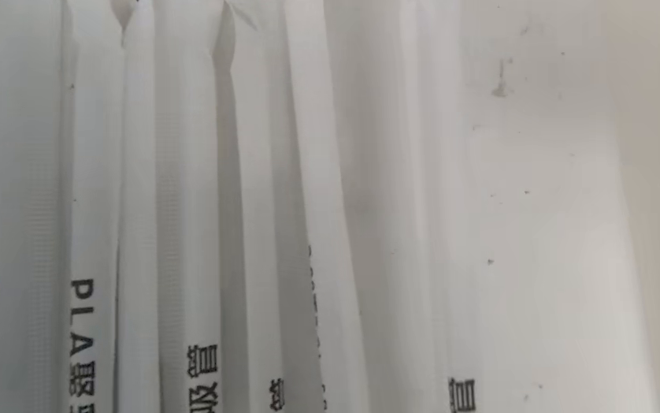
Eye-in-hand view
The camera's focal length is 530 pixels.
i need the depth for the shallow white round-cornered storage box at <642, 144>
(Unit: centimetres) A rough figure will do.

12 centimetres

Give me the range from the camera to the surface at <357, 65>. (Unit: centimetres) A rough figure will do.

13 centimetres

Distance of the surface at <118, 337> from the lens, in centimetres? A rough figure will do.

12 centimetres

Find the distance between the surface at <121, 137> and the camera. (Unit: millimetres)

128 millimetres

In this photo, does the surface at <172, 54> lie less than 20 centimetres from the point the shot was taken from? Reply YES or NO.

YES

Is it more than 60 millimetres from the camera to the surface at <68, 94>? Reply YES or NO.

YES

